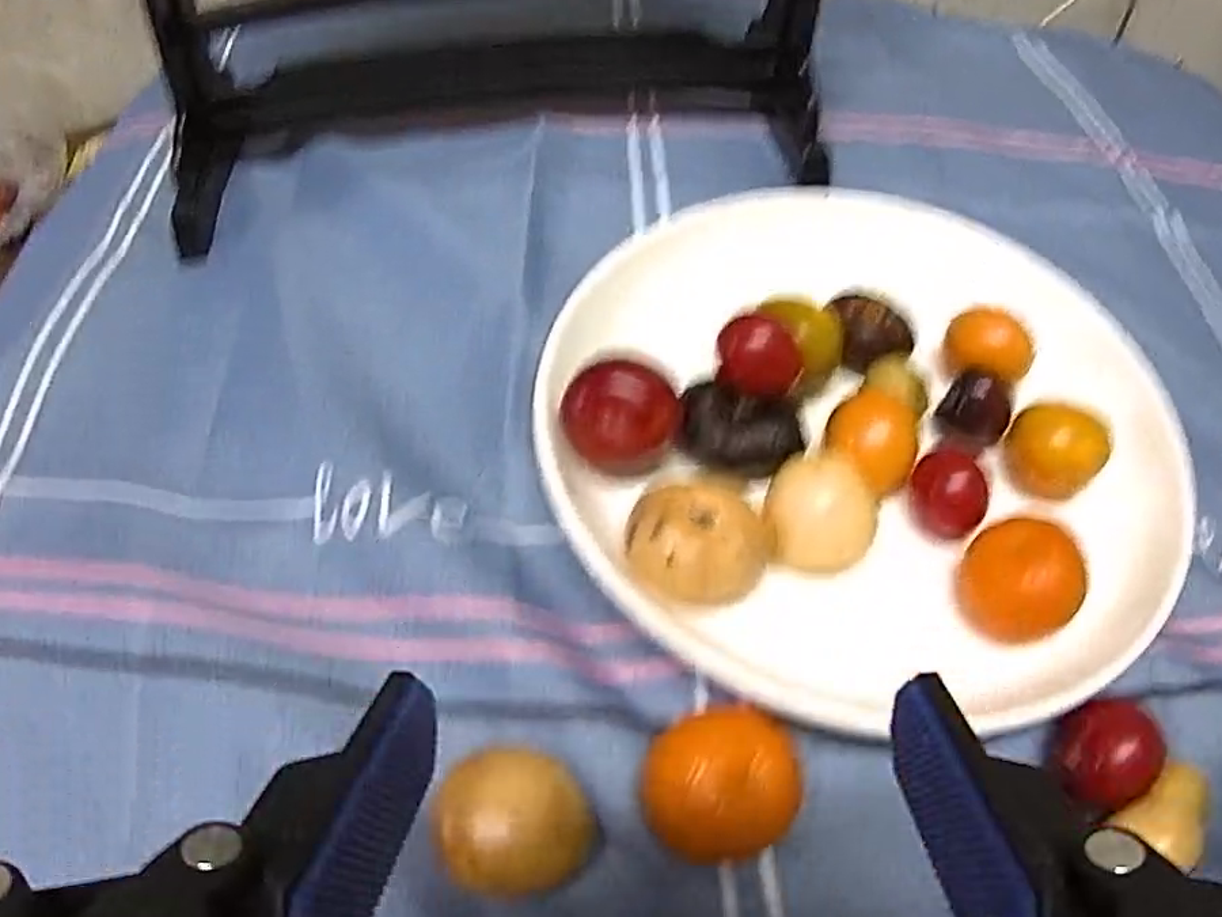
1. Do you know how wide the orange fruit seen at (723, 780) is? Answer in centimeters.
The estimated width of the orange fruit seen at (723, 780) is 4.6cm.
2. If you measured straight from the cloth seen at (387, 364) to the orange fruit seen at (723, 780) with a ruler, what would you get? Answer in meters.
The cloth seen at (387, 364) and the orange fruit seen at (723, 780) sit about 0.218m from each other.
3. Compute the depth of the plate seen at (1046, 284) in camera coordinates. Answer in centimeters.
The z-distance from the camera to the plate seen at (1046, 284) is 34.7cm.
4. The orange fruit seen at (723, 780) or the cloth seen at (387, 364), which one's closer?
In the depth comparison of the cloth seen at (387, 364) and the orange fruit seen at (723, 780), the closer one is the orange fruit.
